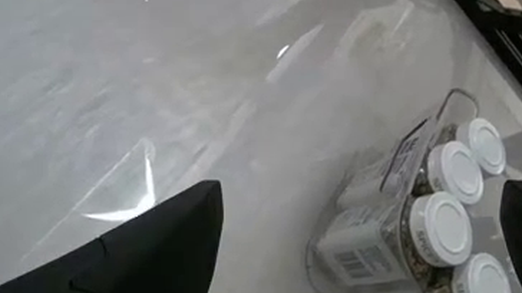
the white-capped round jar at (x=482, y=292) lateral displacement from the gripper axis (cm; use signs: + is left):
-8.6
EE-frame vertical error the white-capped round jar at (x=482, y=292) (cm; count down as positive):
+13.8
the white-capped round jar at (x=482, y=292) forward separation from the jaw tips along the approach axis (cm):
13.4
